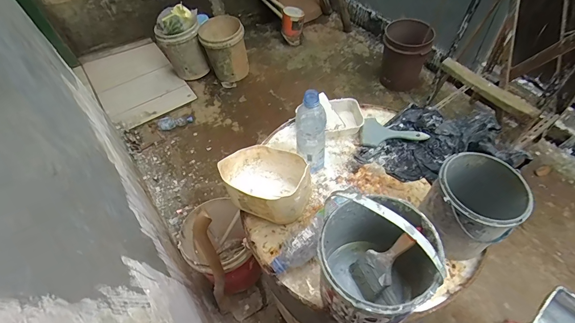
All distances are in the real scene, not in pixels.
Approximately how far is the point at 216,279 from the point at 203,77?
191.2cm

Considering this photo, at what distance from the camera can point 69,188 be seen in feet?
2.517

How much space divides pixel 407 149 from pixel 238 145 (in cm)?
143.8

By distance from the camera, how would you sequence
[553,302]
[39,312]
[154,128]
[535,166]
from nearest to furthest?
[39,312] < [553,302] < [535,166] < [154,128]

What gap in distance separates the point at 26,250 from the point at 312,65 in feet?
8.112

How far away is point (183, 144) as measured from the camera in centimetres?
222.6

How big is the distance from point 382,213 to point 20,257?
19.60 inches

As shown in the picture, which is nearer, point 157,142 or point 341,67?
point 157,142

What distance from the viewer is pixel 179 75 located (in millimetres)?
2631

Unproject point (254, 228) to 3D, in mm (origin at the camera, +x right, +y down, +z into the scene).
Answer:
(-74, 153, 729)

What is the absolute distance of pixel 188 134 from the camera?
227.9 cm

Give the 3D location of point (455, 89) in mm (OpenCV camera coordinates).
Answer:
(1258, -545, 2340)

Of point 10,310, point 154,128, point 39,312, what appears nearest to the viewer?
point 10,310

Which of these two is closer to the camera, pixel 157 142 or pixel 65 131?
pixel 65 131

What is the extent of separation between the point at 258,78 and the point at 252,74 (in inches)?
3.44

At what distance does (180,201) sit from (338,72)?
1.608 meters

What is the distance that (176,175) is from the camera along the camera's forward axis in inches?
81.21

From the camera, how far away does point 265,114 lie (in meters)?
2.310

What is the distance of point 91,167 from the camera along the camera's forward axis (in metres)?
1.026

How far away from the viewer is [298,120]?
27.25 inches

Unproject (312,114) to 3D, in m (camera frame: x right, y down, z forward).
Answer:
(0.051, -0.096, 0.643)

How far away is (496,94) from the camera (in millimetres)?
1346

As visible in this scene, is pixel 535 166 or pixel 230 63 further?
pixel 230 63
